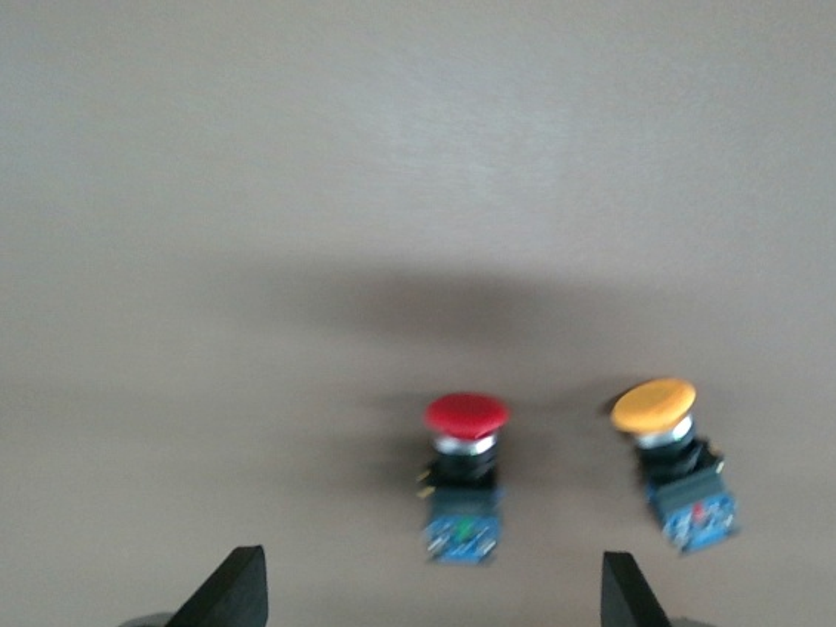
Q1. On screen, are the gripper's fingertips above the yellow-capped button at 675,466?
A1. no

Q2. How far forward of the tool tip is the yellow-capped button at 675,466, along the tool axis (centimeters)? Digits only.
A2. 10.4

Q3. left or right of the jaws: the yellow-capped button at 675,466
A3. right

